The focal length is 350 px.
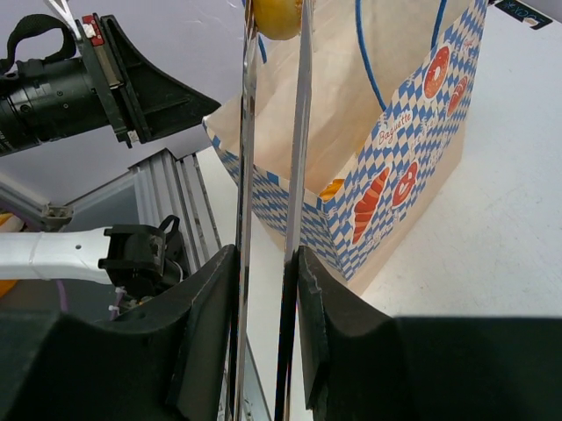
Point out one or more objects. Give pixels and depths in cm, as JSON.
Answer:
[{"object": "paper bag", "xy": [397, 133], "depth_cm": 29.4}, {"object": "glossy golden bun", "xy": [277, 17], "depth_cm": 15.5}]

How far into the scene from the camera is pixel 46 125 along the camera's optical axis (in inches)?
10.26

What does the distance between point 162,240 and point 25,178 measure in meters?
0.39

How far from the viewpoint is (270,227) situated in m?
0.45

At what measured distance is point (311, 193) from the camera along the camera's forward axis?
24.8cm

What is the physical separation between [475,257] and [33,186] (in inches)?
31.49

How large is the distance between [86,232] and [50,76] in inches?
9.76

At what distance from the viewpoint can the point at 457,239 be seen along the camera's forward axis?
469 mm

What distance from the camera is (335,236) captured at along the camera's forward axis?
0.29 meters

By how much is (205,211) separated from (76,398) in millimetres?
605

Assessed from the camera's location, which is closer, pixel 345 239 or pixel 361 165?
pixel 361 165

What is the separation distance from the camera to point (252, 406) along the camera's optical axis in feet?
1.46

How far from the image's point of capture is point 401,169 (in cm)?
33.0

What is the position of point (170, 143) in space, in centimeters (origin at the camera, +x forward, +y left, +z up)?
(72.7, 23.4, 15.3)

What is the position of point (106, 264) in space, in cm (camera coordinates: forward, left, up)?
(42.9, 21.9, -6.1)

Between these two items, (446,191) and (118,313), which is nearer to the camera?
(446,191)

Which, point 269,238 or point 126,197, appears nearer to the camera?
point 269,238

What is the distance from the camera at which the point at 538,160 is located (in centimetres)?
48.9
